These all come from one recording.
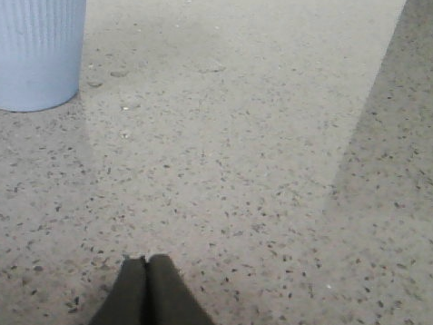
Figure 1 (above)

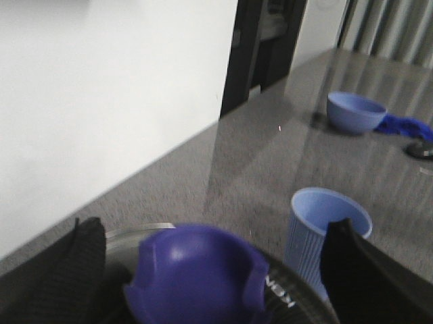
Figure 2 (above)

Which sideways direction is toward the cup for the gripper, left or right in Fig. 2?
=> right
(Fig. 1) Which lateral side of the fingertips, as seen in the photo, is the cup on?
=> left
